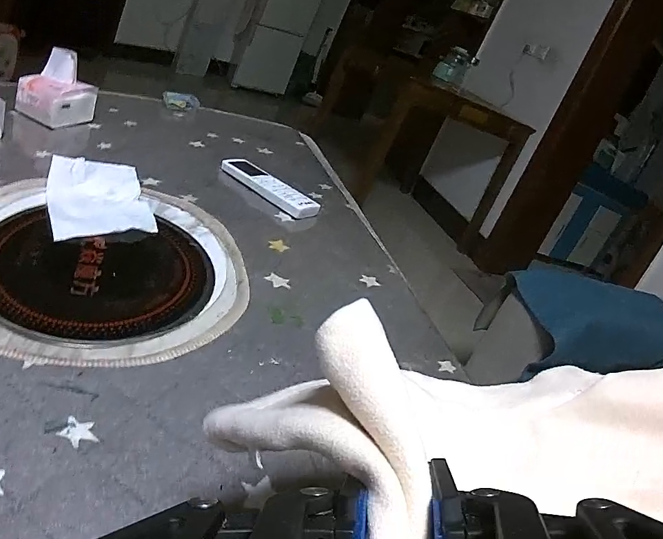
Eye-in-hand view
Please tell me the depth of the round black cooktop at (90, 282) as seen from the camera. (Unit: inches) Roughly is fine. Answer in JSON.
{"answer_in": 16}
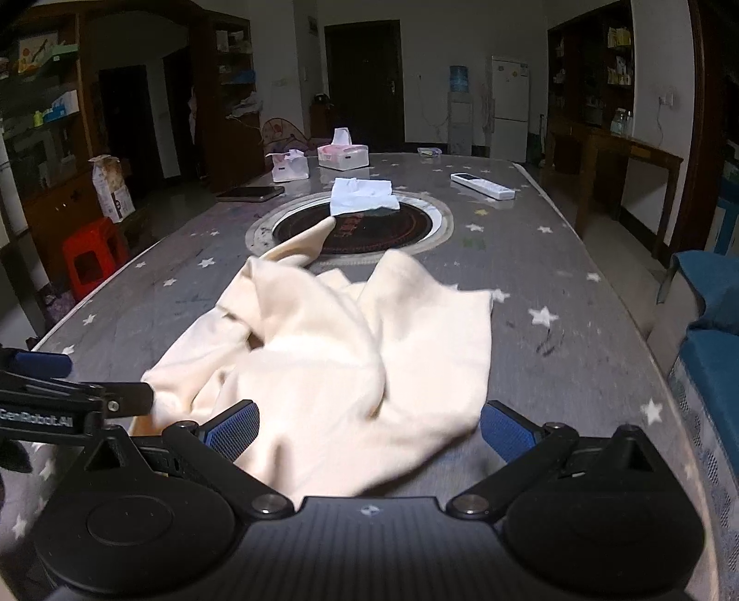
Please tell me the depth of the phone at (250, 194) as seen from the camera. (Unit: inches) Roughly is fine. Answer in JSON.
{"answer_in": 26}
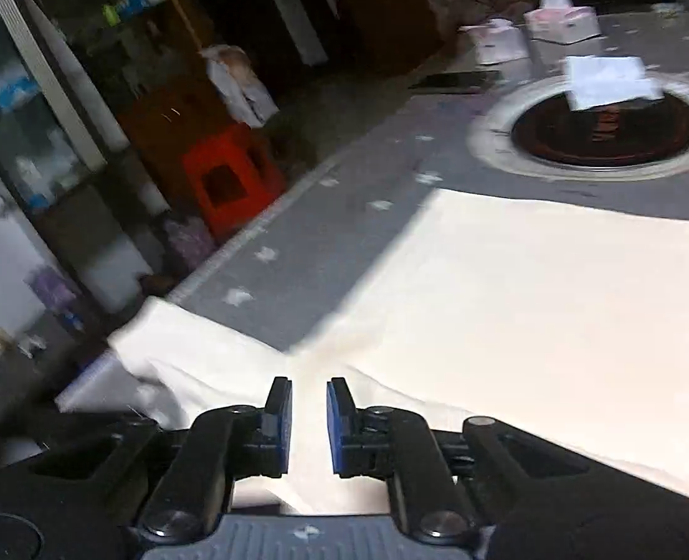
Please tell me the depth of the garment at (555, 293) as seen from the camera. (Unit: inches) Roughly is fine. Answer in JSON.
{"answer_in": 10}
